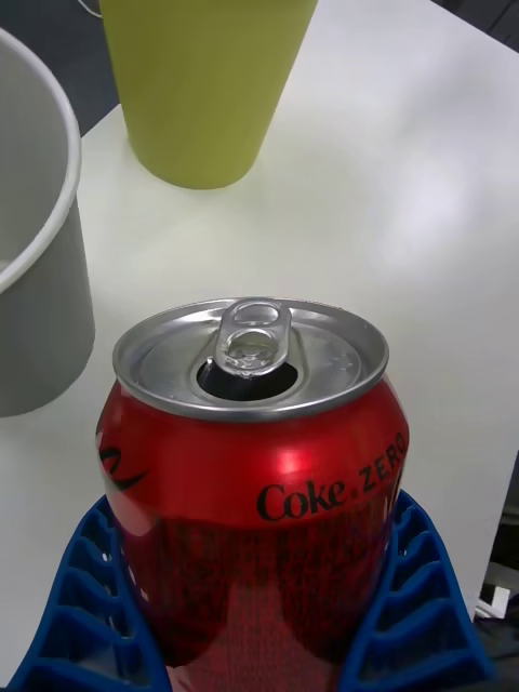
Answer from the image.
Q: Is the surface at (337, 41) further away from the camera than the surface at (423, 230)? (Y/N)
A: Y.
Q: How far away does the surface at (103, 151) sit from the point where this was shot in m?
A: 0.490 meters.
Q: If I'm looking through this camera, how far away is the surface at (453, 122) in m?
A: 0.637 meters.
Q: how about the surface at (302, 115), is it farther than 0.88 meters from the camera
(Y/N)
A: N.
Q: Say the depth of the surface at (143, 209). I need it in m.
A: 0.474 meters.
